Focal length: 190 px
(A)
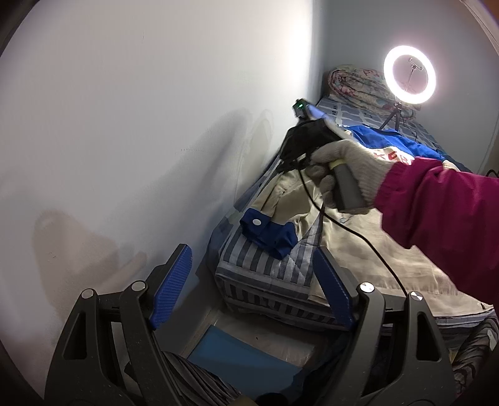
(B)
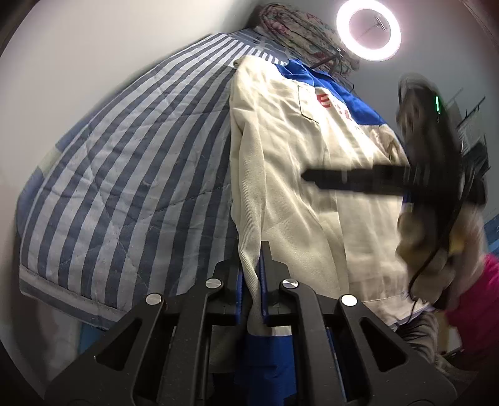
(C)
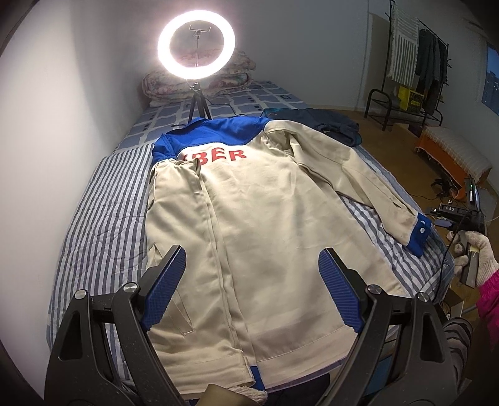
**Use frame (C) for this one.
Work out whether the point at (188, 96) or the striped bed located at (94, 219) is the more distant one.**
The point at (188, 96).

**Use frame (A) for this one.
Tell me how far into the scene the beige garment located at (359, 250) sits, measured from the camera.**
28.8 cm.

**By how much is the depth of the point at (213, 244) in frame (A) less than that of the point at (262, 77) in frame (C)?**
123.2 cm.

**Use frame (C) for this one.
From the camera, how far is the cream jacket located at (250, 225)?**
35.1 cm.

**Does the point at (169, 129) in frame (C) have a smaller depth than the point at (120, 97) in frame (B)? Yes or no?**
No.

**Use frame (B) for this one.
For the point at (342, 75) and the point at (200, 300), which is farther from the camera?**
The point at (342, 75).

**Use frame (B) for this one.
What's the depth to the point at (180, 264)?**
13.7 cm.

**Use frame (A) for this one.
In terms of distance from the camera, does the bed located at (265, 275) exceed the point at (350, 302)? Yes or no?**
Yes.

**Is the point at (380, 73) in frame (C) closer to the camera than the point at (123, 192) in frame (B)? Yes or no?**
No.

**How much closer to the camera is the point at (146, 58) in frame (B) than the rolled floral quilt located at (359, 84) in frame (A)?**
78.4 cm.

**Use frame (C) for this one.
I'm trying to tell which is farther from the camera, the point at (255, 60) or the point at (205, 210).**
The point at (255, 60).

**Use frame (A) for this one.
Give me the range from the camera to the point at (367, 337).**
4.2 cm.

